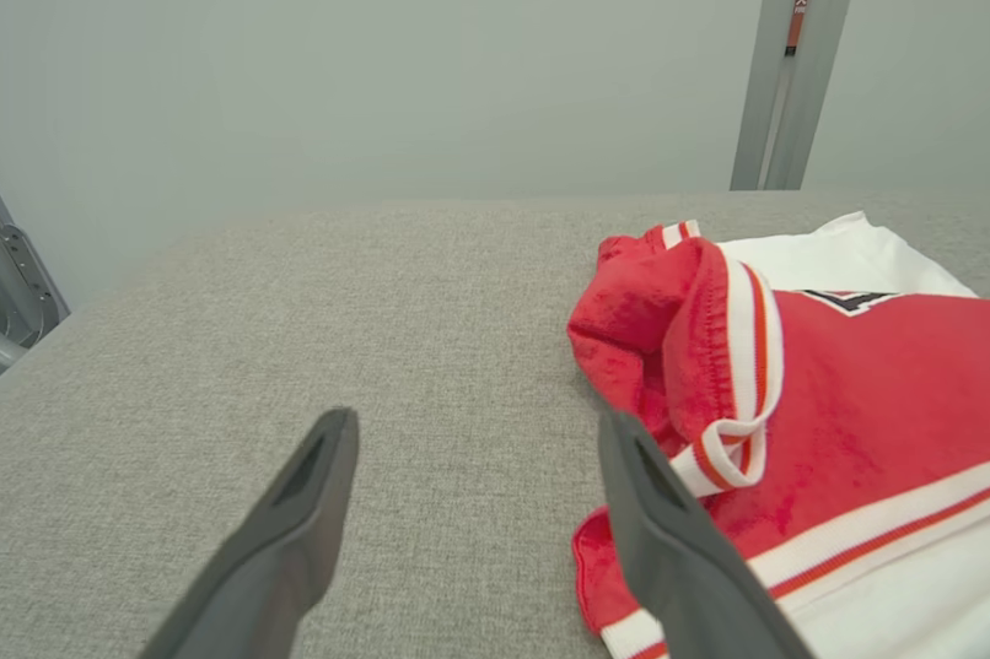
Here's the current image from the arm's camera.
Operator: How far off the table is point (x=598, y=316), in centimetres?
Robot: 3.4 cm
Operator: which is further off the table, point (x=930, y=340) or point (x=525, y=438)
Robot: Point (x=930, y=340)
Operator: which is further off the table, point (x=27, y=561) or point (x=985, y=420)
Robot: Point (x=985, y=420)
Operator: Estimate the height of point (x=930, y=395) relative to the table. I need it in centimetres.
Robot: 2.9 cm
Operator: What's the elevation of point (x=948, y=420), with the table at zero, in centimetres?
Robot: 2.7 cm
